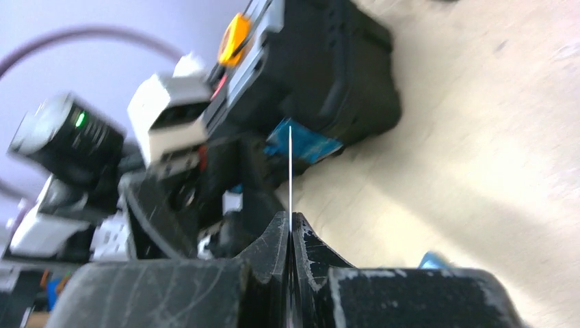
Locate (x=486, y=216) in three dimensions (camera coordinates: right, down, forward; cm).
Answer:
(18.5, 4.6, 28.4)

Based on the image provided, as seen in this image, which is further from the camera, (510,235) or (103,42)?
(103,42)

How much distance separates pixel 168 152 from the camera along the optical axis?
0.233 metres

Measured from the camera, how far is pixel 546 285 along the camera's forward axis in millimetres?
235

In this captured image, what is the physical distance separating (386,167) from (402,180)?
0.037m

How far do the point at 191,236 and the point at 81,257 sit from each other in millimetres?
347

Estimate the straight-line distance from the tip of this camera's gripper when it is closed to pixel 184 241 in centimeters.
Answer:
10.1

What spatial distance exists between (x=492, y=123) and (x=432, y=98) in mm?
85

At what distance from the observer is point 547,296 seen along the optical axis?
0.232 metres

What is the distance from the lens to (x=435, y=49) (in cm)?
37.8

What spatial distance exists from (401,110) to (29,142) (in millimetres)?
397

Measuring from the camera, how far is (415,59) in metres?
0.403

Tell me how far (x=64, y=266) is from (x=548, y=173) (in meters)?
0.630

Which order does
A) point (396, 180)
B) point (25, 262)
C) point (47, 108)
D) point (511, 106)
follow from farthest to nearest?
point (25, 262)
point (396, 180)
point (511, 106)
point (47, 108)

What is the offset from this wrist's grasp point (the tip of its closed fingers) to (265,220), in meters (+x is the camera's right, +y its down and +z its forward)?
(-0.026, 0.023, 0.133)

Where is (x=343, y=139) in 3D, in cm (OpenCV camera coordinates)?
(6.4, -3.9, 40.0)

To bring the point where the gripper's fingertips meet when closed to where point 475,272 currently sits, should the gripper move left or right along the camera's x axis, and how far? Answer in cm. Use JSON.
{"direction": "right", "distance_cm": 2.2}

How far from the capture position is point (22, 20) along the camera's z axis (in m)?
0.534

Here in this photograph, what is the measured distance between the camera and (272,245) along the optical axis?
9.5 centimetres

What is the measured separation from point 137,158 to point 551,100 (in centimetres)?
37.3

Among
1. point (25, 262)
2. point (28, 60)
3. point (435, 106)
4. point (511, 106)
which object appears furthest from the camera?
point (28, 60)

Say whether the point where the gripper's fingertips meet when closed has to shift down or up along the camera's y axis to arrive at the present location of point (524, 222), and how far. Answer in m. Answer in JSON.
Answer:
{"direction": "down", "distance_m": 0.021}

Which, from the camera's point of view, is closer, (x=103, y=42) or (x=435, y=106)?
(x=435, y=106)

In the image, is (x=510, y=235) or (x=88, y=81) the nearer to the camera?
(x=510, y=235)

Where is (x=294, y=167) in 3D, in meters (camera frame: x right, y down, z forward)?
(-0.002, -0.001, 0.566)

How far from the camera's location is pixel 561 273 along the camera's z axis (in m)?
0.229

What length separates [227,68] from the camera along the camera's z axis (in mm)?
438
